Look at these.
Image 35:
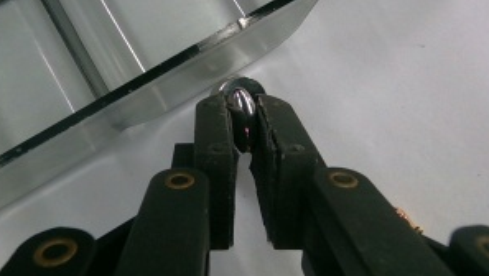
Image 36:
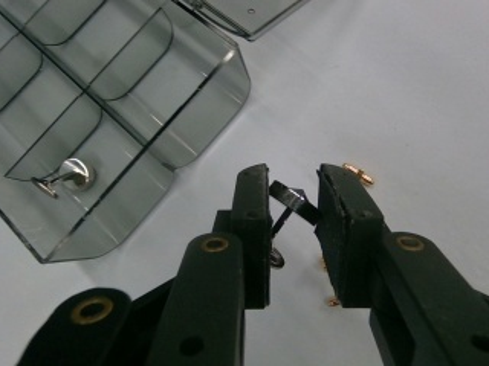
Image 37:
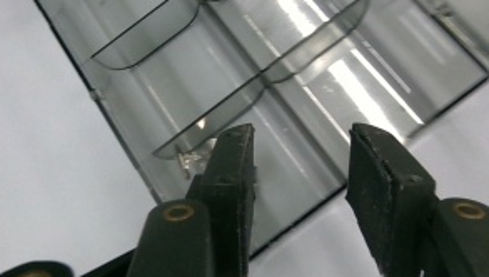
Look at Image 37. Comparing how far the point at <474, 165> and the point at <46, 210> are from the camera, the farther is the point at <46, 210>.
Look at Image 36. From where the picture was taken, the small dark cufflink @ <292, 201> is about 0.094 m away.
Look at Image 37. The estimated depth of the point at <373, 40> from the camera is 0.171 m.
